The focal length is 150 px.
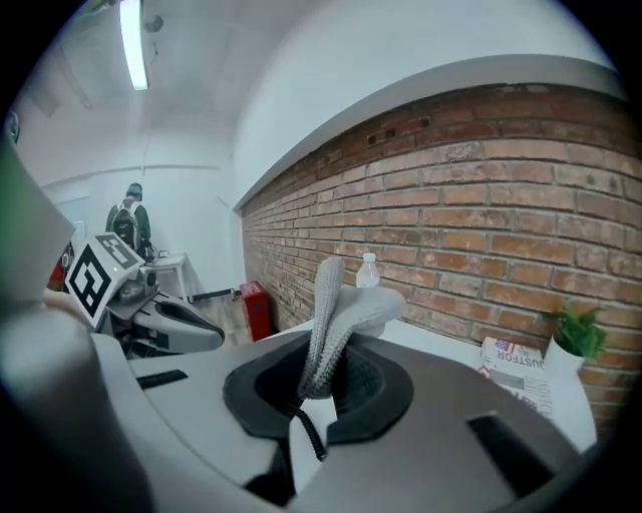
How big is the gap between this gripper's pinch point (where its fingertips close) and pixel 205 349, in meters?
0.14

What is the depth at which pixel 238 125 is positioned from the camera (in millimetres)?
1847

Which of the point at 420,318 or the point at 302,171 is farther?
the point at 302,171

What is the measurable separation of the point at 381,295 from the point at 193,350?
20.6cm

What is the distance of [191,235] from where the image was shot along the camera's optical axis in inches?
74.40

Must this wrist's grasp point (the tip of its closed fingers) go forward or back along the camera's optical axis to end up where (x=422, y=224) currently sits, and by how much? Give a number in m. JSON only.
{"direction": "forward", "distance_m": 0.277}

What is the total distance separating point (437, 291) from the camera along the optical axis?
0.36 meters

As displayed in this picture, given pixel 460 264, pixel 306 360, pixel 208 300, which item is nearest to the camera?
pixel 306 360

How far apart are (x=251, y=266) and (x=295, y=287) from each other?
124.1 cm

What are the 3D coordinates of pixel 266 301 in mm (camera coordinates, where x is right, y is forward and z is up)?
(-506, 1272, -398)

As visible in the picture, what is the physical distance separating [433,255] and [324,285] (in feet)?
1.30

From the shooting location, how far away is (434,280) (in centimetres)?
37.0

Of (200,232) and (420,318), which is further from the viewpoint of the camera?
(200,232)

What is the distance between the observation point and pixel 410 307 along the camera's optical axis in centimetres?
42.9

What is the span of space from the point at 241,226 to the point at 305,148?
2.05 metres

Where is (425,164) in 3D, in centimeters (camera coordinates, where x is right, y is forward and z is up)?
(29.2, 34.7, 26.1)

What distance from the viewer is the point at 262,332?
1.29 m

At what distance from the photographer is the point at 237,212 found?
2.20 meters

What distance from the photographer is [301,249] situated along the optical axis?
88.9 cm

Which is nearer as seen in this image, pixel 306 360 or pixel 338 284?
pixel 306 360

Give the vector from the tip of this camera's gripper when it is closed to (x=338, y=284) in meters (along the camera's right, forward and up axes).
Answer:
(0.019, 0.012, 0.031)

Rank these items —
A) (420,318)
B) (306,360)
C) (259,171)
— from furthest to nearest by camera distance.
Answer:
(259,171), (420,318), (306,360)

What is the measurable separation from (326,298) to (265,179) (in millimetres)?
1188

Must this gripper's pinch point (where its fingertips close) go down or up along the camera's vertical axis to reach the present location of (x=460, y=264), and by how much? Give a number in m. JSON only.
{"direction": "up", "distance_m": 0.033}

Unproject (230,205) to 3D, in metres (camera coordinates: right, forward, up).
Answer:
(-1.494, 2.151, 0.808)

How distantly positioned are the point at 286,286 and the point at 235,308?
4.457 feet

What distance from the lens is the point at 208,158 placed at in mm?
1837
